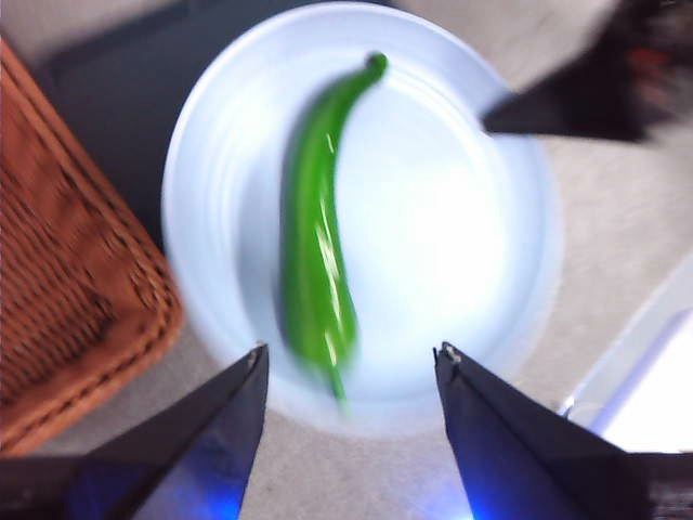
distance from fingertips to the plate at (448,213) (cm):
19.2
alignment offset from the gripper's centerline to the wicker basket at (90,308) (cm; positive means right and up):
[-15.6, -5.7]
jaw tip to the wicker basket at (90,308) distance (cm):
22.3
